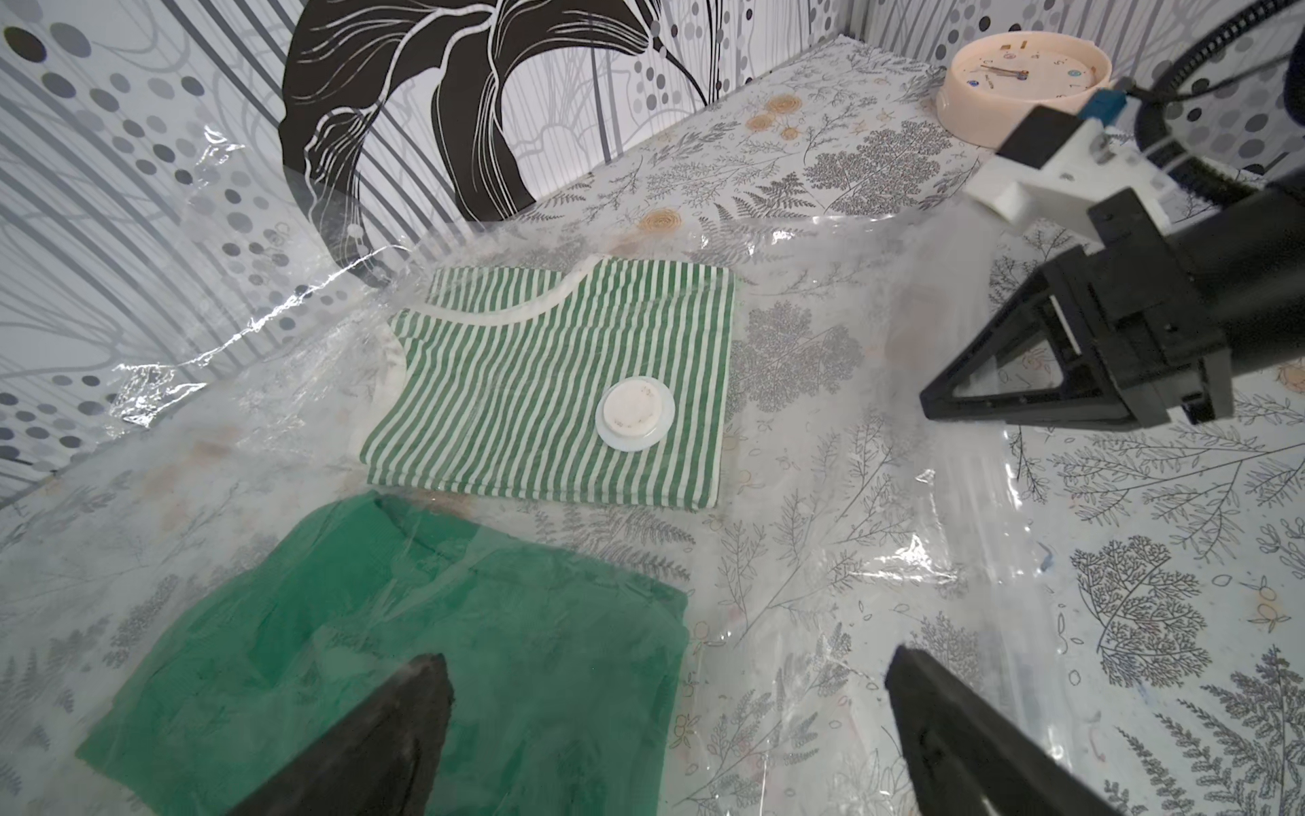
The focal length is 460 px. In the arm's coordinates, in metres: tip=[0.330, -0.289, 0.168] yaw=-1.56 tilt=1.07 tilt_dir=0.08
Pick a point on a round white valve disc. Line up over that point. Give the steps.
Round white valve disc: pixel (634, 416)
Going straight down, the gripper lands at: (700, 708)
Error right in the image ≈ -0.035 m
Error up in the image ≈ 0.158 m
Image right, in the arm's axes = (cos(yaw), sin(yaw)) = (cos(-1.56), sin(-1.56)) = (0.011, -1.000)
Image up, in the arm's axes = (-sin(yaw), cos(yaw)) = (1.000, 0.011)
Move = error right * image right + error up * image up = -0.035 * (0.011, -1.000) + 0.158 * (1.000, 0.011) = (0.158, 0.037) m
Goal = tip + move = (0.330, -0.289) + (0.158, 0.037) = (0.488, -0.252) m
Length of the move = sqrt(0.158^2 + 0.037^2) = 0.162 m
Lined up to begin with (within 0.02 m)? 0.162 >= 0.02, so no
